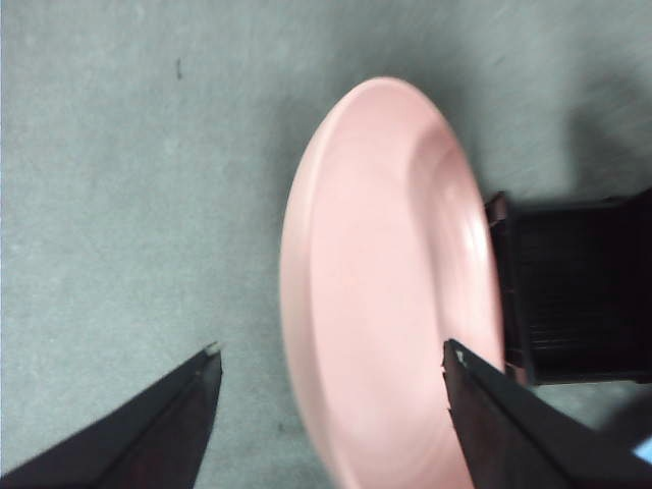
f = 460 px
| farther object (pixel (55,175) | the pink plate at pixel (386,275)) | Pixel (55,175) |
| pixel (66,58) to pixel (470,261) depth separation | 77mm |
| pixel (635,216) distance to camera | 289mm |
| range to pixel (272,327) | 315mm |
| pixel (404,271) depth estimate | 262mm |
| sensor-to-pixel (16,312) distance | 324mm |
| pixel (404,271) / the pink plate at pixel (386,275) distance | 18mm |
